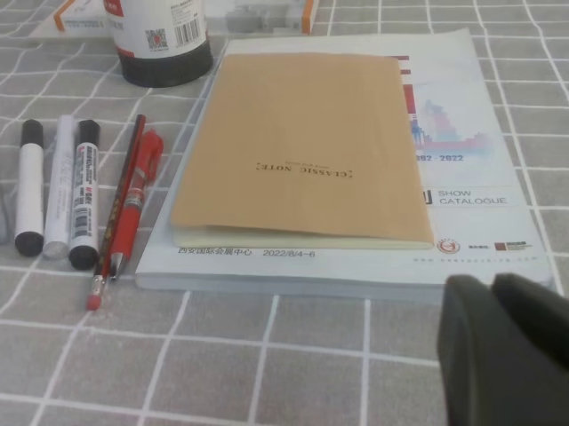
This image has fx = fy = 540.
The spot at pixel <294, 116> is 2.5 centimeters above the table.
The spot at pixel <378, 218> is 1.9 centimeters above the table.
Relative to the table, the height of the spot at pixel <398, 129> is 1.9 centimeters.
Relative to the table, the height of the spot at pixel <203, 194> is 2.7 centimeters.
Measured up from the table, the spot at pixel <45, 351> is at 0.0 centimeters.
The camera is 21.6 centimeters above the table.
